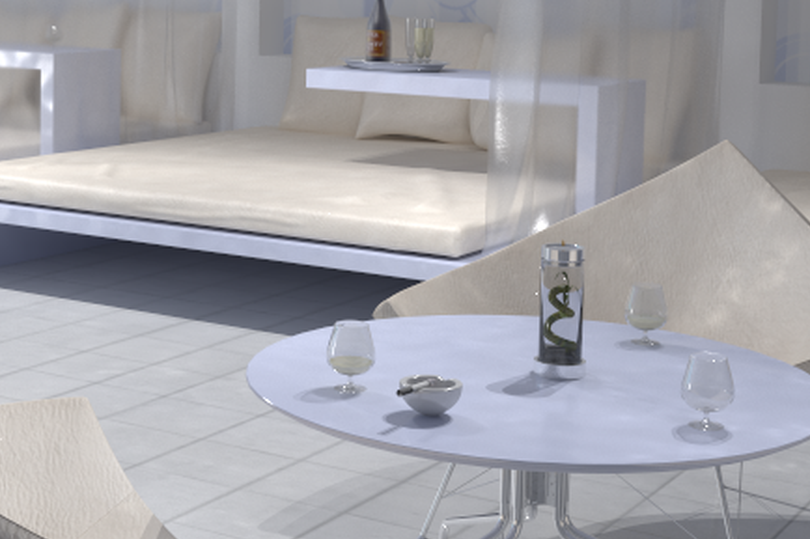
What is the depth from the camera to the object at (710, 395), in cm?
212.6
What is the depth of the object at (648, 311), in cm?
259.2
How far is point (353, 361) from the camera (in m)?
2.244
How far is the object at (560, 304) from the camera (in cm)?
238.4
